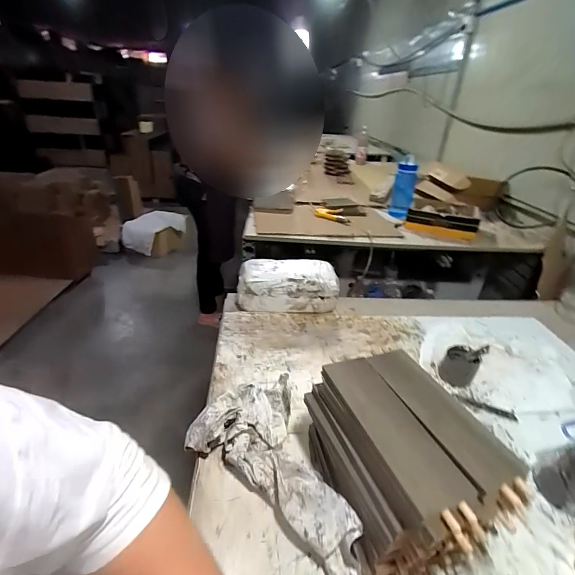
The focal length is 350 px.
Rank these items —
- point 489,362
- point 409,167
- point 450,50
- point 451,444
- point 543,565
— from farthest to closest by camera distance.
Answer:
point 450,50 → point 409,167 → point 489,362 → point 543,565 → point 451,444

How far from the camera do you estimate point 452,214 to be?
59.99 inches

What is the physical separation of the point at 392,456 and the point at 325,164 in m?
2.422

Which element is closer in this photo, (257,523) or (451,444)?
(451,444)

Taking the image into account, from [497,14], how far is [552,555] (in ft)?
6.828

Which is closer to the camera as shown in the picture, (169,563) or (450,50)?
(169,563)

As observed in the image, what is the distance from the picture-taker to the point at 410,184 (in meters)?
1.682

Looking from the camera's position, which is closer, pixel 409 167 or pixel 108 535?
pixel 108 535

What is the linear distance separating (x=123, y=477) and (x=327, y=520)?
257 millimetres

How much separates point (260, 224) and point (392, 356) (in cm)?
135.1

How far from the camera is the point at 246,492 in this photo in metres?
0.479

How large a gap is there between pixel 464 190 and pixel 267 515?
68.99 inches

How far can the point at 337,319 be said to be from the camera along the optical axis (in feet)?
2.879

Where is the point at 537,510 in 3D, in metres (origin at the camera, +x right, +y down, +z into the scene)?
(0.349, 0.312, 0.486)

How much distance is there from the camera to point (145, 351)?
2315 millimetres

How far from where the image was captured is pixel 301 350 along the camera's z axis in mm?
759

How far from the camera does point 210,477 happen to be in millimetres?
495

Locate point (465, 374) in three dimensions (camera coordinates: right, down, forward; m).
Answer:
(0.354, 0.172, 0.690)

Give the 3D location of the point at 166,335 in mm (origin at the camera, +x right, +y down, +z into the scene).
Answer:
(-835, 330, 2400)

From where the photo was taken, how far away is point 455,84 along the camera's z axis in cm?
208.0

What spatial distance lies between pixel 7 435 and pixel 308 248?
4.840ft

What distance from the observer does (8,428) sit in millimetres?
206

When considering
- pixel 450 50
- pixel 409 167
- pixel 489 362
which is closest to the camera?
pixel 489 362
